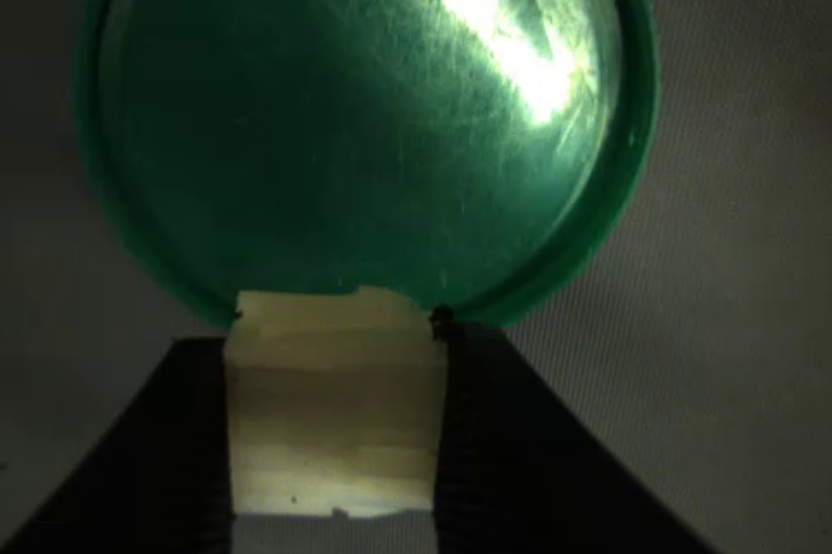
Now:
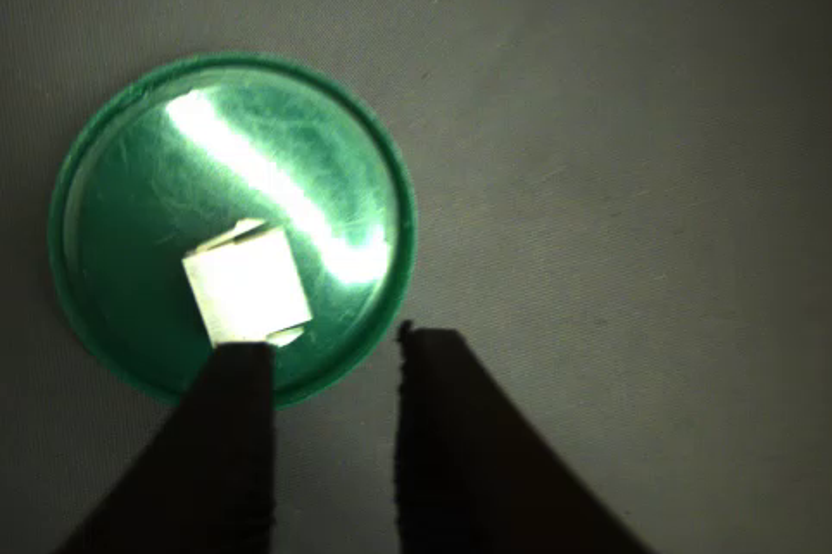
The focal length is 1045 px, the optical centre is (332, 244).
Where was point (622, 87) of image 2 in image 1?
out of view
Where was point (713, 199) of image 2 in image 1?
out of view
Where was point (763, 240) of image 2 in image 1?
out of view
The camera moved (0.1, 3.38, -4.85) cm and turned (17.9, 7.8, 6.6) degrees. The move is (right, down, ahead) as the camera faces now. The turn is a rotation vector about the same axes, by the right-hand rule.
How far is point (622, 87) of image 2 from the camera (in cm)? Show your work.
Match in image 1: out of view, so can't triangulate
Estimated depth ≈ 22.3 cm
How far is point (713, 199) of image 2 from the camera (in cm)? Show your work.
Match in image 1: out of view, so can't triangulate
Estimated depth ≈ 23.0 cm
